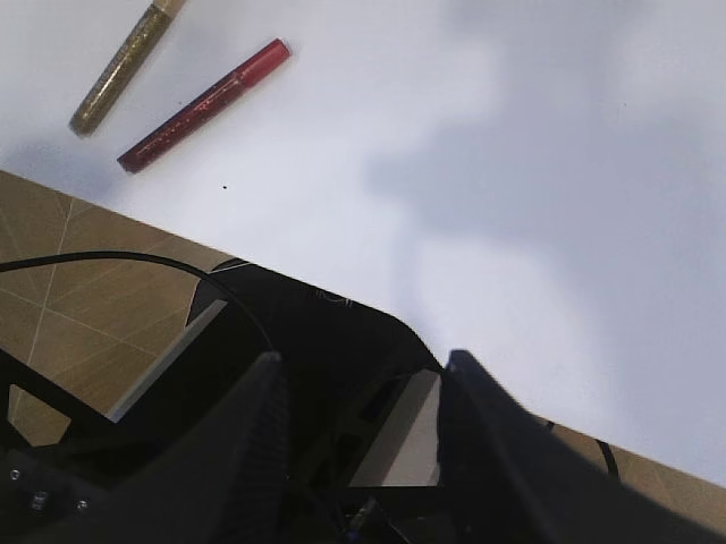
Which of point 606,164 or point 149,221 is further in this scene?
point 149,221

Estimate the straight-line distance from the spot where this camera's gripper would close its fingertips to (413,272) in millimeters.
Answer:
208

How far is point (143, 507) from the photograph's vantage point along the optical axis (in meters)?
0.067

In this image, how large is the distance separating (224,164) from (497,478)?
308 mm

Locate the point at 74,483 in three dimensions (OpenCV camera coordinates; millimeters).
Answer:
(-173, 138, 334)

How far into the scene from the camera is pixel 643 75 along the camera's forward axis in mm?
296

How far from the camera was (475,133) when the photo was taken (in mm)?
317

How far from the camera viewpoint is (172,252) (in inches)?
48.05

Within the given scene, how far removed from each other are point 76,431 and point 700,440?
1.668 ft

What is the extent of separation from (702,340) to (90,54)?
1.338ft

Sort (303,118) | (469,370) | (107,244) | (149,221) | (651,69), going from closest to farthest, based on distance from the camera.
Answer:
1. (469,370)
2. (651,69)
3. (303,118)
4. (149,221)
5. (107,244)

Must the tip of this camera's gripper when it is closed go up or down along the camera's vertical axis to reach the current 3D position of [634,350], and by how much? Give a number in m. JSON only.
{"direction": "down", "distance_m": 0.028}

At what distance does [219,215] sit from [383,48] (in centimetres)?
14.4

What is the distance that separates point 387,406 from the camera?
788 mm

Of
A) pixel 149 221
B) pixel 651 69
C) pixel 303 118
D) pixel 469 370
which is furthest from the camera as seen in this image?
pixel 149 221

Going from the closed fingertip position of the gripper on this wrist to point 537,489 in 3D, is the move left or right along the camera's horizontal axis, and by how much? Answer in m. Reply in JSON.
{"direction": "right", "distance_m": 0.023}

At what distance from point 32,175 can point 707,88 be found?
1.371 ft

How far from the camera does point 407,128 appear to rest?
1.067 feet

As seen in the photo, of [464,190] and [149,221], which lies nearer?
[464,190]

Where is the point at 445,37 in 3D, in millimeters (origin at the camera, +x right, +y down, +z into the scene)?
(46, -122, 319)

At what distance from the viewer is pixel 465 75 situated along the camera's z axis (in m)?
0.317

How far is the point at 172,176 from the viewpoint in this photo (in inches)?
14.23

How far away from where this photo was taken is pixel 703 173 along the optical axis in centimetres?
29.1

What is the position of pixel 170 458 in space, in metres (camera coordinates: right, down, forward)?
(-0.027, 0.029, 0.079)

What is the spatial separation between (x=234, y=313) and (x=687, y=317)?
0.653m

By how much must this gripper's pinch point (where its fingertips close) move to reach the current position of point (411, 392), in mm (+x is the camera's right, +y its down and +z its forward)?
(72, 191, 729)
